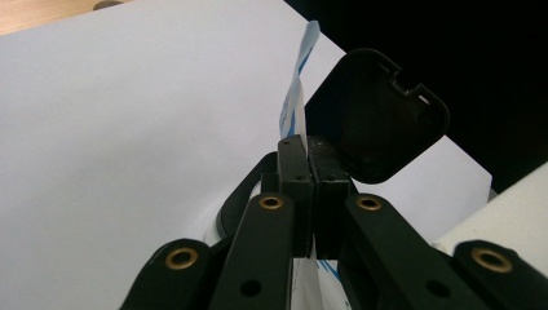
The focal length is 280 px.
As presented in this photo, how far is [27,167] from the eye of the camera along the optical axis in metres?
0.206

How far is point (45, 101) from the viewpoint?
0.770 feet

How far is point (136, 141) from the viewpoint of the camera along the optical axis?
24.6 centimetres

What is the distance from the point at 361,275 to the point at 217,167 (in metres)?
0.204

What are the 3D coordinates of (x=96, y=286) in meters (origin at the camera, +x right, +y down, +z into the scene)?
(-0.119, 0.088, 0.186)

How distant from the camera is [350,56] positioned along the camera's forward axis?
6.27 inches

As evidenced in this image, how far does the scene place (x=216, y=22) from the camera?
366mm

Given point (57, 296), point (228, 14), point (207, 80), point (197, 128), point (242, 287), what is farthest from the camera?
point (228, 14)

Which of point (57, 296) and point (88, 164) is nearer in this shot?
point (57, 296)

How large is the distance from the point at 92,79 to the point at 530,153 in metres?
0.799

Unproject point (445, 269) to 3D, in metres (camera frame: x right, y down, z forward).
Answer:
(0.033, 0.022, 0.054)

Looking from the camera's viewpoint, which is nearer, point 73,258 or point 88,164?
point 73,258

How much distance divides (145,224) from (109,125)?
0.312 feet

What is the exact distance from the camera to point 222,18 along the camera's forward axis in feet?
1.229

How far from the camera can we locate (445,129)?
0.156 m

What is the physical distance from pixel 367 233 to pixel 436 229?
1.034 ft

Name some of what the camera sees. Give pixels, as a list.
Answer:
- bag [295, 97]

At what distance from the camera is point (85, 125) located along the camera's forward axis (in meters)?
0.237
